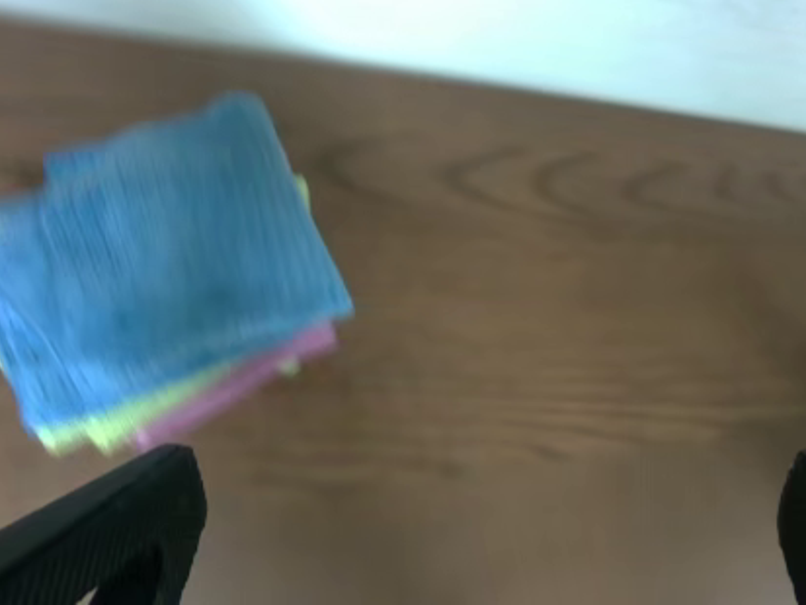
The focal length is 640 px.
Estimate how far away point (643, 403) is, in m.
0.562
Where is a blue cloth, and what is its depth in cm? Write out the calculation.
Position in the image: (153, 270)
Edge pixels: (104, 144), (191, 374)
Apparent size = √((191 - 104)² + (374 - 144)²) = 246 px
Real size ≈ 12.5 cm
Depth = focal length · real size / apparent size = 640 · 12.5 / 246 = 32.5 cm
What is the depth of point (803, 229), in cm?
75.1
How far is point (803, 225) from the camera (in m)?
0.754
